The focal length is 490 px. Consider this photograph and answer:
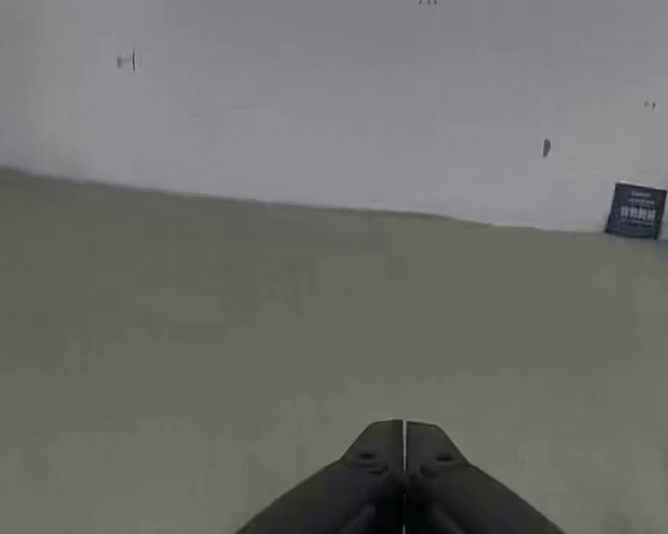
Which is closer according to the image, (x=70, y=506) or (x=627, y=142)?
(x=70, y=506)

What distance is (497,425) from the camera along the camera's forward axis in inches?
17.57

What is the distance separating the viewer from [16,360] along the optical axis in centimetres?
44.7

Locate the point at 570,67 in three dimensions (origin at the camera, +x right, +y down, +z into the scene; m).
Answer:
(0.530, -0.454, 0.968)

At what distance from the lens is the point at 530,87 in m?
0.992

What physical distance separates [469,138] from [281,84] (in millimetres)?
431

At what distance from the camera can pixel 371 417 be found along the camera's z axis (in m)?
0.452

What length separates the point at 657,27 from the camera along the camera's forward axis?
3.001 feet

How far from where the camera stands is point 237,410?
0.443m

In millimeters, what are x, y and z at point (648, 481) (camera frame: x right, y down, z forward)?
(282, 209, 369)

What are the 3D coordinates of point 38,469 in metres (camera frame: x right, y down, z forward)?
(-0.242, 0.165, 0.338)

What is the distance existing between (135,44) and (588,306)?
103.2 centimetres

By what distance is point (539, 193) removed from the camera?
3.594 feet

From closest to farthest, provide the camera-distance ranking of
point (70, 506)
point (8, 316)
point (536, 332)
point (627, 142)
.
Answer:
point (70, 506)
point (8, 316)
point (536, 332)
point (627, 142)

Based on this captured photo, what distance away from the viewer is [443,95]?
3.299ft

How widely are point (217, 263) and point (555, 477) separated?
53.4 centimetres

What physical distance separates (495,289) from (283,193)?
1.805 feet

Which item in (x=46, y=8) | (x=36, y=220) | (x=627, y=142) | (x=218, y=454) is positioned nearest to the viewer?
(x=218, y=454)

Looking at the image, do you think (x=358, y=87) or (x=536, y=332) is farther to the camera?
(x=358, y=87)

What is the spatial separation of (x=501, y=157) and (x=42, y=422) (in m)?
1.011

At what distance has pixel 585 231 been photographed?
1.138 metres

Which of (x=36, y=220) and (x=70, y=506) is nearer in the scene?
(x=70, y=506)

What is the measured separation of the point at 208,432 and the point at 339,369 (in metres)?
0.159
